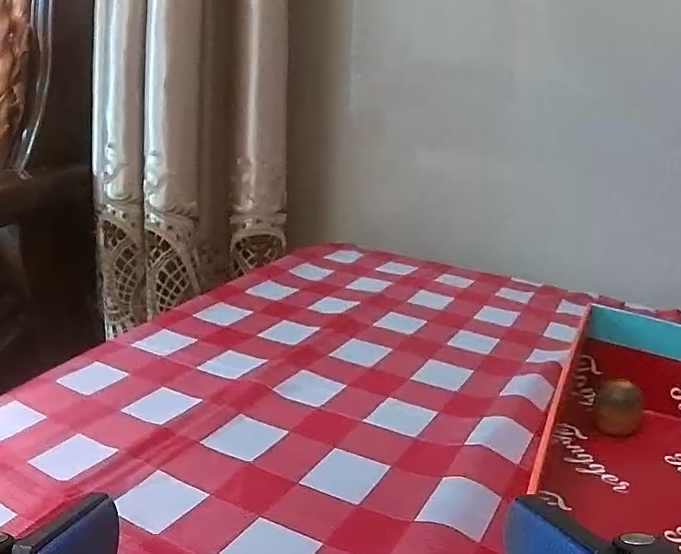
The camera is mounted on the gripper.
The photo places the small brown fruit seen at column 619, row 408 at a depth of 12.5 inches.
The photo places the spot at pixel column 363, row 52 at a depth of 25.8 inches.
The photo places the spot at pixel column 502, row 37 at a depth of 23.1 inches.
The photo places the red checked cloth seen at column 280, row 407 at a depth of 13.1 inches.
The photo places the spot at pixel column 677, row 55 at a depth of 20.2 inches.
